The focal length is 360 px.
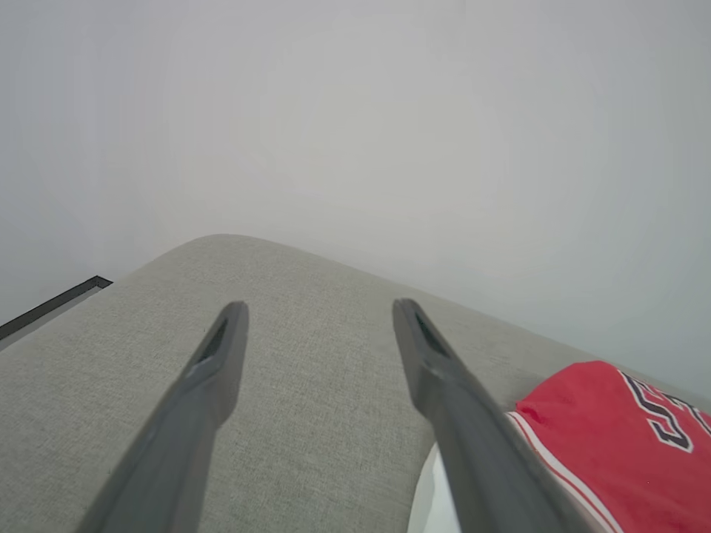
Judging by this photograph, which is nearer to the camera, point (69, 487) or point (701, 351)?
point (69, 487)

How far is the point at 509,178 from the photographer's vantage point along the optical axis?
0.550 meters

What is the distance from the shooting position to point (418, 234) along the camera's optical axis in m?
0.603

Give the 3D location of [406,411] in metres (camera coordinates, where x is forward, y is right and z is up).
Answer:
(0.280, 0.038, -0.109)

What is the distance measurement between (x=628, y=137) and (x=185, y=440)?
633mm

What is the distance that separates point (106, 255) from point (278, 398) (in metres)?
0.701

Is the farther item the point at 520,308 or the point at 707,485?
the point at 520,308

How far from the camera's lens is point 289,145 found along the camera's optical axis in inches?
22.76

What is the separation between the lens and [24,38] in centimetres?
49.9

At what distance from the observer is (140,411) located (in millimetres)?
228

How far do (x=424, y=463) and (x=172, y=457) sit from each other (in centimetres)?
22.1

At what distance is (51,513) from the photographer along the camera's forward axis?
0.551 ft

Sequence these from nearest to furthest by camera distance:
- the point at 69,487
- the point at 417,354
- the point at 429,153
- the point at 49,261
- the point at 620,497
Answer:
the point at 417,354
the point at 69,487
the point at 620,497
the point at 429,153
the point at 49,261

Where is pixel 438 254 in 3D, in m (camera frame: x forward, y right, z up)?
(0.610, 0.133, 0.020)

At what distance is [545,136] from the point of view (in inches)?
20.56

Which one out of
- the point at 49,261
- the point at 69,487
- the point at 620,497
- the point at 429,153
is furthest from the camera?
the point at 49,261

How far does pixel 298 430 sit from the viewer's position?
24.4 cm

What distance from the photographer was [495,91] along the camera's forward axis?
508mm

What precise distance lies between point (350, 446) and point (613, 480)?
0.163m

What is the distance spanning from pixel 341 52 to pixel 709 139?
51.2 centimetres

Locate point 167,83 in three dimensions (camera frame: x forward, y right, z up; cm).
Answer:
(57.2, -31.5, 30.8)

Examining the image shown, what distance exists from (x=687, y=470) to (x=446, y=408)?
27.2 centimetres
